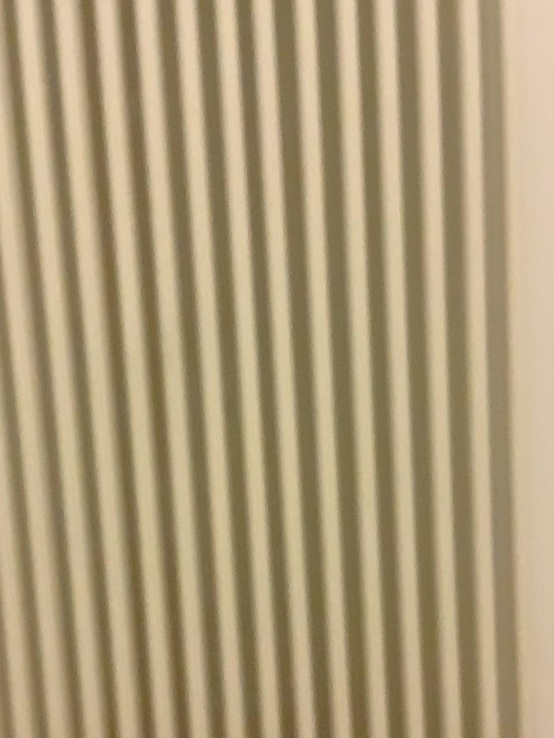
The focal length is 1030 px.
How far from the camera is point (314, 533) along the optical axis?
4.21 feet

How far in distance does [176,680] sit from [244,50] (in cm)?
80

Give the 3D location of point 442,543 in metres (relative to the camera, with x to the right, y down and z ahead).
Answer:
(0.20, 0.21, 1.26)

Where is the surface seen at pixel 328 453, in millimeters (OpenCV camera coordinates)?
(64, 103, 1259)

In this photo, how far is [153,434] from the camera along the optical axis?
132 centimetres

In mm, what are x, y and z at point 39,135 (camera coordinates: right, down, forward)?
(-285, -279, 1257)

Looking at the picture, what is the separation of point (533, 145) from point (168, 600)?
0.73m

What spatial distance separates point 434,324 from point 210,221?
0.31m

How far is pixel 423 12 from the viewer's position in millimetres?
1217

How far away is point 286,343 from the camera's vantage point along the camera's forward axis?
1.31 metres

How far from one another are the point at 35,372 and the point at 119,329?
134mm

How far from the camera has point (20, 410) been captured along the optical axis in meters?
1.31

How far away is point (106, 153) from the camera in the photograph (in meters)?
1.25

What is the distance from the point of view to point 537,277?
133cm

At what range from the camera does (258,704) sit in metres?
1.37

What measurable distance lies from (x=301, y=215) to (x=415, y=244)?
16 centimetres

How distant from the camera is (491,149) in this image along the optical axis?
50.4 inches
